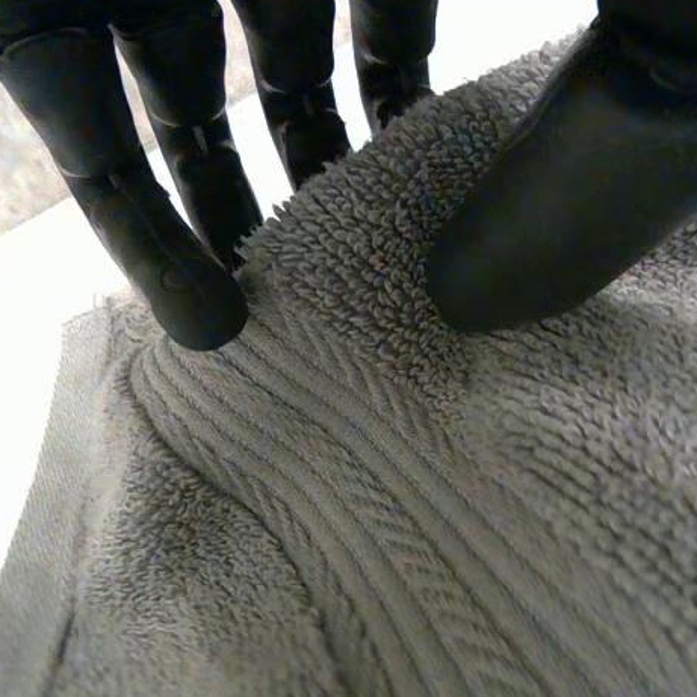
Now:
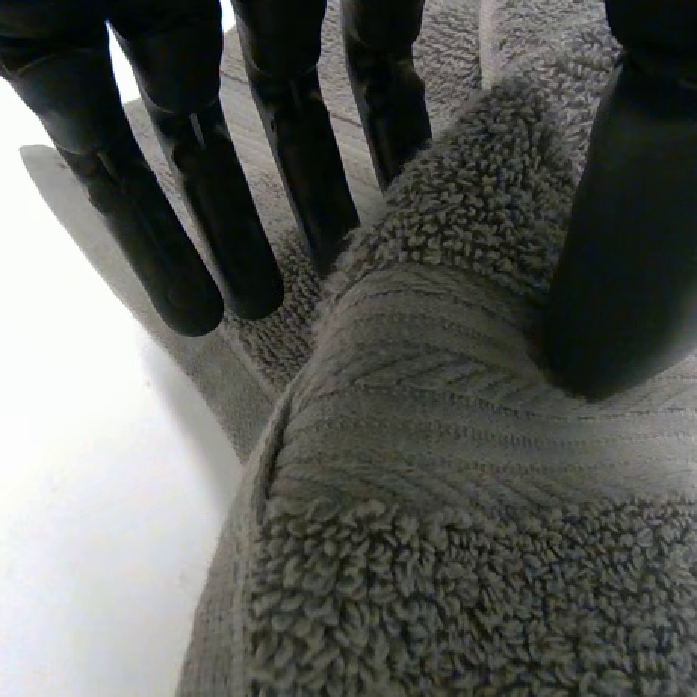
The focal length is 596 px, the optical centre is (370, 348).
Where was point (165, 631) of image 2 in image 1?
out of view
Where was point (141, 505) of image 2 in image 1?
out of view
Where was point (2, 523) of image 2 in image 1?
out of view
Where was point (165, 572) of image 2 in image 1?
out of view
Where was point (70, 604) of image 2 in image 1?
out of view
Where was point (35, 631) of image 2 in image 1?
out of view
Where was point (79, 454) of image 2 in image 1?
out of view
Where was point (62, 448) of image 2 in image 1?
out of view
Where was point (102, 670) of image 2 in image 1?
out of view
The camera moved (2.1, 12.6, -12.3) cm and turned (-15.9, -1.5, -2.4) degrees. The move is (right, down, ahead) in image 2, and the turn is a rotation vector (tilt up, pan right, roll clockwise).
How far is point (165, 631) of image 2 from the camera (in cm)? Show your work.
In image 1: out of view, so can't triangulate
Depth by eye ≈ 20.6 cm
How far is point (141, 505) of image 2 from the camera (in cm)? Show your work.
In image 1: out of view, so can't triangulate
Depth by eye ≈ 23.2 cm
